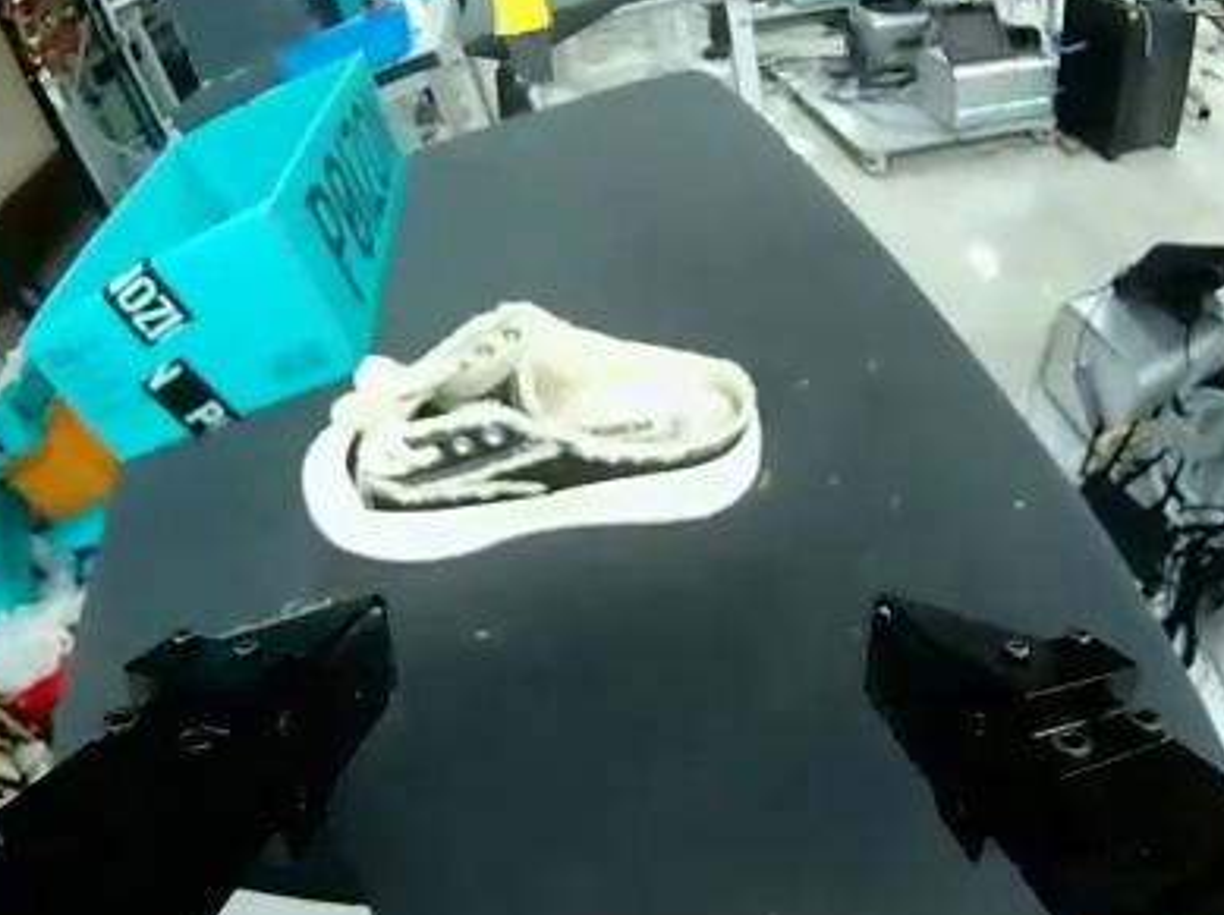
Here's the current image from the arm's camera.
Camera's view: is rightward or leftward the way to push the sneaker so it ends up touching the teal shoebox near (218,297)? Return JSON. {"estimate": "leftward"}
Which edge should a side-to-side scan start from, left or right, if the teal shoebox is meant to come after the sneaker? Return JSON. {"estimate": "right"}
